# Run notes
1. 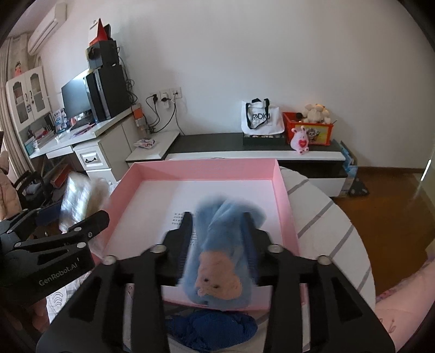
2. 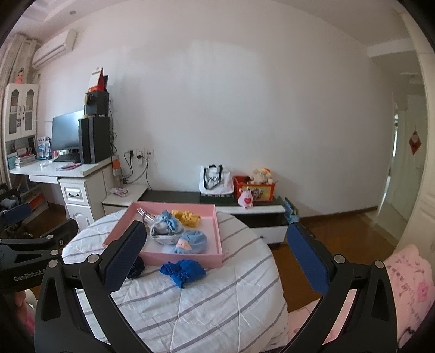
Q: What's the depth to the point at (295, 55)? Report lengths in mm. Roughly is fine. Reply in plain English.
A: 1246 millimeters from the camera.
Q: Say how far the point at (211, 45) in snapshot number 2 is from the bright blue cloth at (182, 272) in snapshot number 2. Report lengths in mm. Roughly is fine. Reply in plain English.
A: 1632 millimeters
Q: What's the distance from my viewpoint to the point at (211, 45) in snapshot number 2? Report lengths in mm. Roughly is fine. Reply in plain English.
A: 1181 millimeters, roughly.
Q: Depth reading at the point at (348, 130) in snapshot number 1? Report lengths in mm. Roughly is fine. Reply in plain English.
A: Depth: 1049 millimeters.
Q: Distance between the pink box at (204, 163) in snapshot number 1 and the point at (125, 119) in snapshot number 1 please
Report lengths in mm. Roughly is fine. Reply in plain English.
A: Best guess: 1019 millimeters.
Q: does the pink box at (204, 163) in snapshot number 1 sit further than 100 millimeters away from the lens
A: Yes.
